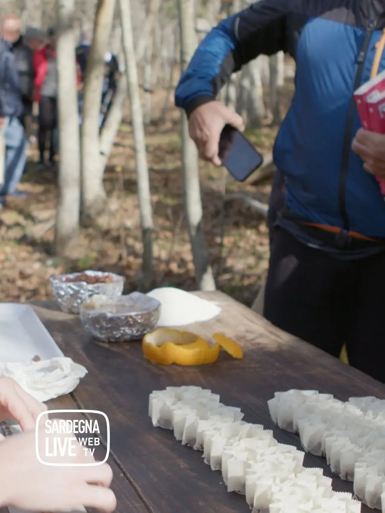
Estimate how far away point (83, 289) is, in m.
2.838
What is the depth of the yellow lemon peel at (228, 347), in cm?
242.2
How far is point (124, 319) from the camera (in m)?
2.543
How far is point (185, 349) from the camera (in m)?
2.355
